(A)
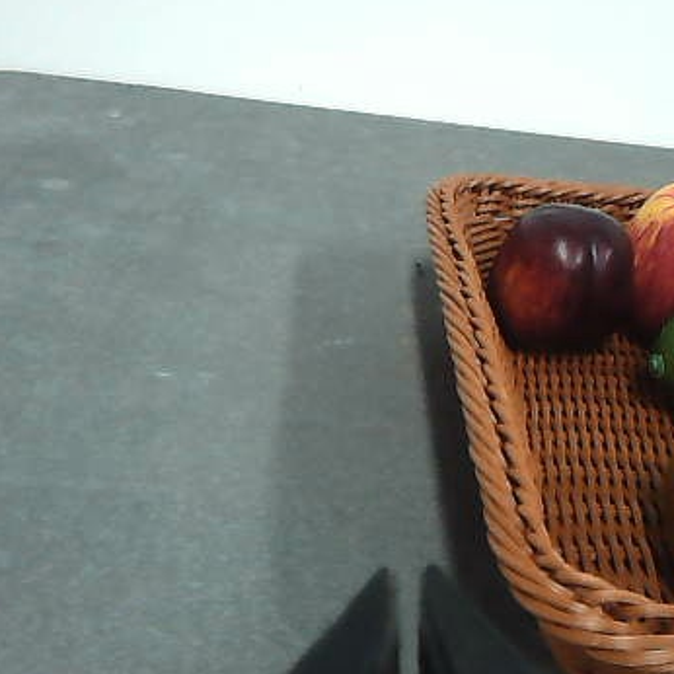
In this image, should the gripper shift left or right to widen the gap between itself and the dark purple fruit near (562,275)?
left

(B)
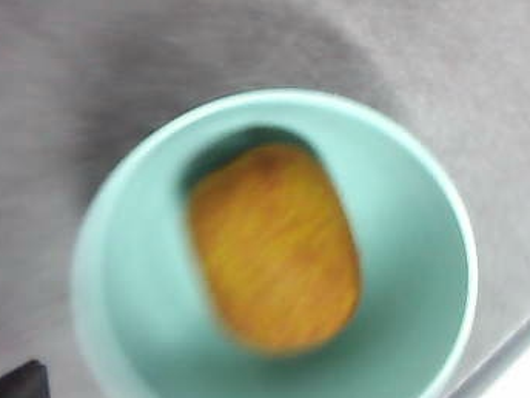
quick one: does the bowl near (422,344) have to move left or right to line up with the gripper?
left

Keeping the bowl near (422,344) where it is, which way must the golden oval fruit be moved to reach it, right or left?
right

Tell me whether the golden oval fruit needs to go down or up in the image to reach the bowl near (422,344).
down

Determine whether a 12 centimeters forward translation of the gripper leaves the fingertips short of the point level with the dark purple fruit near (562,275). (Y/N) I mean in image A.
Y

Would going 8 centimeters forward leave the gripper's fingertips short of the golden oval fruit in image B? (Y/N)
Y

